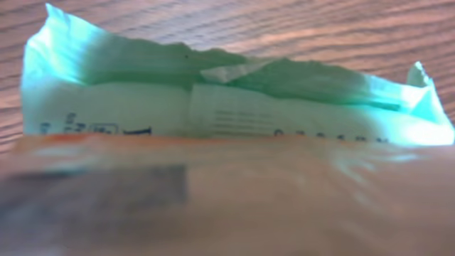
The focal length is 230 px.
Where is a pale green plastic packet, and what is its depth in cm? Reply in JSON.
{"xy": [109, 84], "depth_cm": 12.9}
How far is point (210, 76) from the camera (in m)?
0.136
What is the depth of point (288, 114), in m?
0.140
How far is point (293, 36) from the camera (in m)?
0.152
